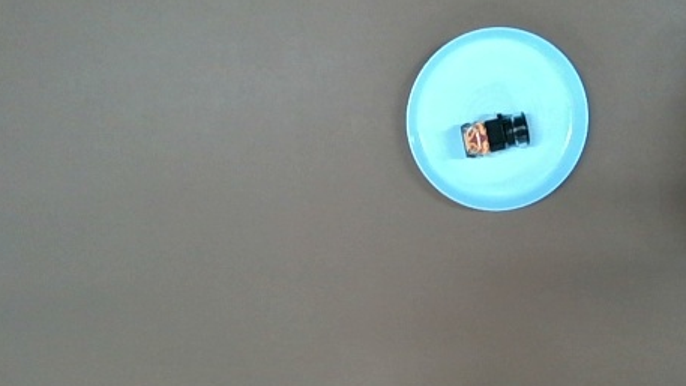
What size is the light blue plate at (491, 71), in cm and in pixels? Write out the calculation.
True span: about 18.6 cm
Edge pixels: (497, 27), (497, 211)
Span in the image = 211 - 27 = 184 px
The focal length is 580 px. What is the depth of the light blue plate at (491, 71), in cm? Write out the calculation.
Distance = focal length * true span / span in the image = 580 * 18.6 / 184 = 58.6 cm
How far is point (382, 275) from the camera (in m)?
0.646
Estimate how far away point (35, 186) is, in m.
0.637
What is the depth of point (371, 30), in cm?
60.0
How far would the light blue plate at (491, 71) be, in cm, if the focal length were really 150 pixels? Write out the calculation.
Distance = focal length * true span / span in the image = 150 * 18.6 / 184 = 15.2 cm
